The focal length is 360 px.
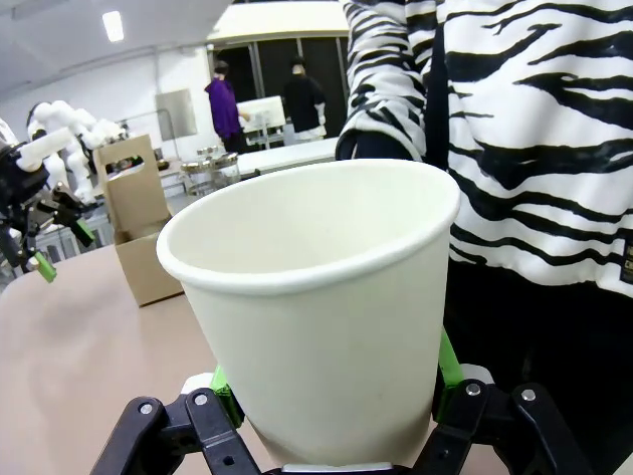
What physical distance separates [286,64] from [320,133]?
2.884 metres

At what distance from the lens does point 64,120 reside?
173.3cm

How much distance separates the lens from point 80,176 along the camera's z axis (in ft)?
8.157

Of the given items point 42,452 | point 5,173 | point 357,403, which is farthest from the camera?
point 5,173

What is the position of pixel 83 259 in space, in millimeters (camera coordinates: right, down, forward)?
(-525, 47, 713)

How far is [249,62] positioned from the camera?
20.203ft

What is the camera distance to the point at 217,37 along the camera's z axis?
5570 mm

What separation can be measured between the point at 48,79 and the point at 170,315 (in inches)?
262.01

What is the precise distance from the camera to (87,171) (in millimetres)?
2510

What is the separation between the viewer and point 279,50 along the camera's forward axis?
627.7 cm

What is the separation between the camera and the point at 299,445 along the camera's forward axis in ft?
0.313

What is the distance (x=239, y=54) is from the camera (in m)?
6.042

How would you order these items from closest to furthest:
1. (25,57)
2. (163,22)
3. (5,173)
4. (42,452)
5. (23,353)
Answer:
(42,452), (5,173), (23,353), (25,57), (163,22)

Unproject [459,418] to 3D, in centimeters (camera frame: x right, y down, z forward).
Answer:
(3.8, 4.8, 8.5)

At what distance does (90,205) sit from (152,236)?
6.961 feet

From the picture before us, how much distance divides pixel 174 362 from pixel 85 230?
0.252 meters

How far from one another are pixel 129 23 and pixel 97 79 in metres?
1.988

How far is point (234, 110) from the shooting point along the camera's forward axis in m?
4.017

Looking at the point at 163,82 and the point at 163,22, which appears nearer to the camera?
the point at 163,22

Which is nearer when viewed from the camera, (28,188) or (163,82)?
(28,188)

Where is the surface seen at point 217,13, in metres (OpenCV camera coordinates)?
(-1.353, -3.084, 4.267)

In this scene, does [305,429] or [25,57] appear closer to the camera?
[305,429]

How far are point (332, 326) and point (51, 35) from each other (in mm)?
4708
